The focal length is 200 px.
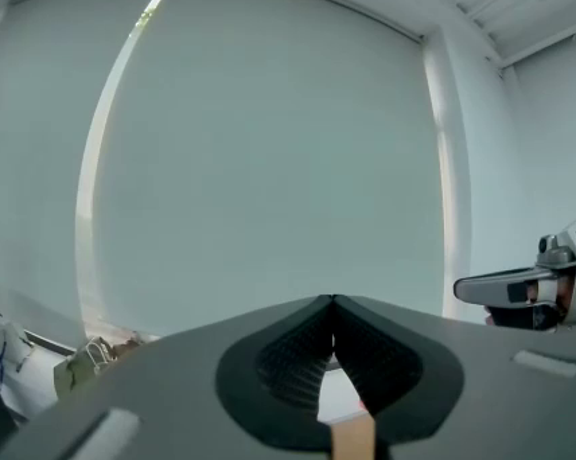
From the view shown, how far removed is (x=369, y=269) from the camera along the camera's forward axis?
0.89 meters

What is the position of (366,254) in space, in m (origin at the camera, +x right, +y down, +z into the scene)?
(0.354, 0.122, 0.887)

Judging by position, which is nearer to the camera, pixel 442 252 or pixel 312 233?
pixel 312 233

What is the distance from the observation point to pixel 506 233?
2.758 ft

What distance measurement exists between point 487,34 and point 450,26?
0.64 m

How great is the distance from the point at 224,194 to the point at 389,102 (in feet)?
3.16

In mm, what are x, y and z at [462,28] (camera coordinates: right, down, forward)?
(1217, -1458, 677)

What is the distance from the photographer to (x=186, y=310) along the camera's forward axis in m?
0.79

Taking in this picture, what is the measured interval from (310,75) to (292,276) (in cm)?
92.0

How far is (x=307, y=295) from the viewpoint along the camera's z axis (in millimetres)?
853

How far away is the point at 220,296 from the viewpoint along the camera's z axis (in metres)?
0.81

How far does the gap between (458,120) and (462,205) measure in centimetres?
50.4

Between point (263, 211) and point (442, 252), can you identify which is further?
point (442, 252)

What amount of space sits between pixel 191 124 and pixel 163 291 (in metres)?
0.66

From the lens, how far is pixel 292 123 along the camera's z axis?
31.39 inches

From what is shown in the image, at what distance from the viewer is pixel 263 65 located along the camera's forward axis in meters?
0.75

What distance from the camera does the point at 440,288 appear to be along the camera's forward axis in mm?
982

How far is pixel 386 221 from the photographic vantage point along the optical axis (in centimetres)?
89.7

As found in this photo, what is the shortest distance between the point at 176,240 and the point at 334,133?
0.79 metres

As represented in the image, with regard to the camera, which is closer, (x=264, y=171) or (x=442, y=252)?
(x=264, y=171)

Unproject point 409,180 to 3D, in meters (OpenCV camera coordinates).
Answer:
(0.630, -0.245, 0.909)
